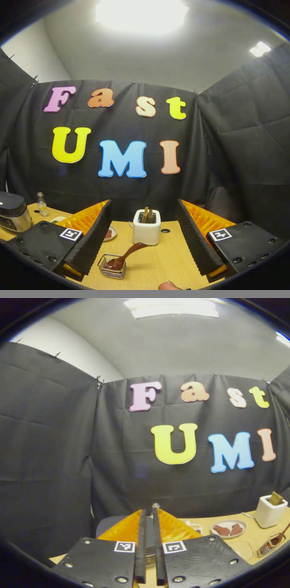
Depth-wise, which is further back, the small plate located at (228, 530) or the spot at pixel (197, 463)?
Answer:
the spot at pixel (197, 463)
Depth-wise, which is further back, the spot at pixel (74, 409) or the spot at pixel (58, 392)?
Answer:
the spot at pixel (74, 409)
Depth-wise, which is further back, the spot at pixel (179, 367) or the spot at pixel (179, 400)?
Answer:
the spot at pixel (179, 367)
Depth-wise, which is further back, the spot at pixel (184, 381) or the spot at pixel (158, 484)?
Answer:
the spot at pixel (184, 381)
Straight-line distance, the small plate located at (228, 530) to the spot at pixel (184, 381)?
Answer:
53.9 inches
